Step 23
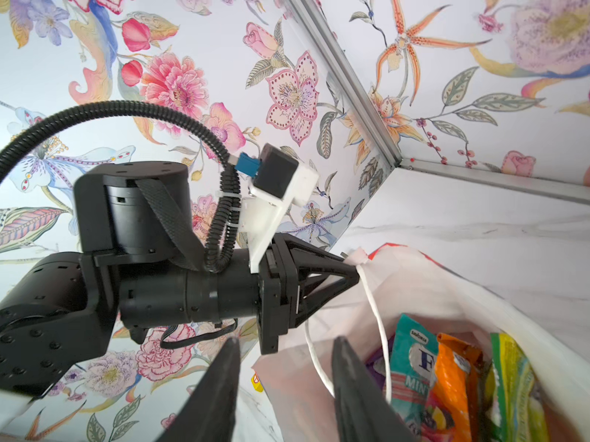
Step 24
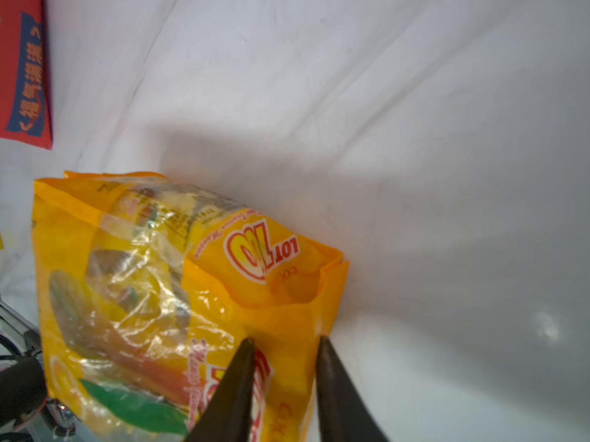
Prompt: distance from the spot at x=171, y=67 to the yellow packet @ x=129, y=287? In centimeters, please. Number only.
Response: 12

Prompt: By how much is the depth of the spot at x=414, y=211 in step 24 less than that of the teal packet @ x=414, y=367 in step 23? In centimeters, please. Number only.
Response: 19

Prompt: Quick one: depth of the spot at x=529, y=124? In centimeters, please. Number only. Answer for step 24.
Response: 8

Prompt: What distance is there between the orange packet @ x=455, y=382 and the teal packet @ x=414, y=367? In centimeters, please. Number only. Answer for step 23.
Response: 6

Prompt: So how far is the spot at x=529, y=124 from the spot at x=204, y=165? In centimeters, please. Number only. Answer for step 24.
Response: 14

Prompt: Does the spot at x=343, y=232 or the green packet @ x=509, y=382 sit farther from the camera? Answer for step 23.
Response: spot at x=343, y=232

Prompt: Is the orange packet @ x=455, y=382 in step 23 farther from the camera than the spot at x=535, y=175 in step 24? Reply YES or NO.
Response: YES

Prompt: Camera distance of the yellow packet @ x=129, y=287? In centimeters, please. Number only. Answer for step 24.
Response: 10

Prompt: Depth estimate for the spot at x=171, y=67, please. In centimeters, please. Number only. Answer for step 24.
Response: 14

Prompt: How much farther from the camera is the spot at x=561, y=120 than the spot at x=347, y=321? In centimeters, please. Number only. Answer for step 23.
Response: 9

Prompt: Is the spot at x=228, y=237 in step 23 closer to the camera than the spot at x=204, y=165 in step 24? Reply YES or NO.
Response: NO

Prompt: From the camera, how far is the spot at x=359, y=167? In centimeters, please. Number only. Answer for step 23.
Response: 68

